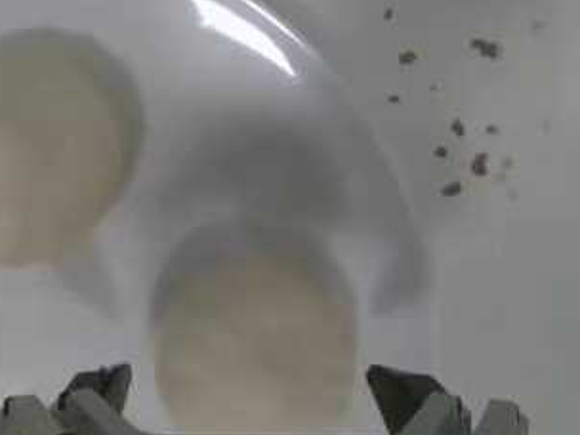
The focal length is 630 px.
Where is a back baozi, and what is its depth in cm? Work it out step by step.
Location: (254, 323)
Opposite edges: (159, 346), (353, 346)
Apparent size = 353 - 159 = 194 px
Physical size: about 8.4 cm
Depth = focal length * physical size / apparent size = 630 * 8.4 / 194 = 27.3 cm
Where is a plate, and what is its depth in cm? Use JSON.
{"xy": [235, 77], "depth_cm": 25.3}
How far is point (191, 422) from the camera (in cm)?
25.9
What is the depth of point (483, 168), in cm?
28.8
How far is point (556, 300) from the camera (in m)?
0.29
